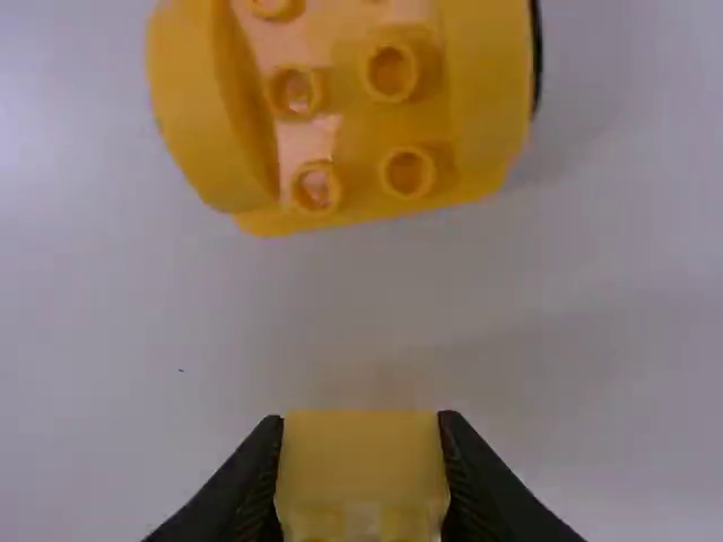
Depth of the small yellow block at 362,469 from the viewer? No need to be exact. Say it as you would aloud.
Eight centimetres.

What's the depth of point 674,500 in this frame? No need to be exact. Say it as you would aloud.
Thirteen centimetres.

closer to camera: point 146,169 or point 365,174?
Point 365,174.

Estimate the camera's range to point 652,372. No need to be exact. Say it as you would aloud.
Eleven centimetres.

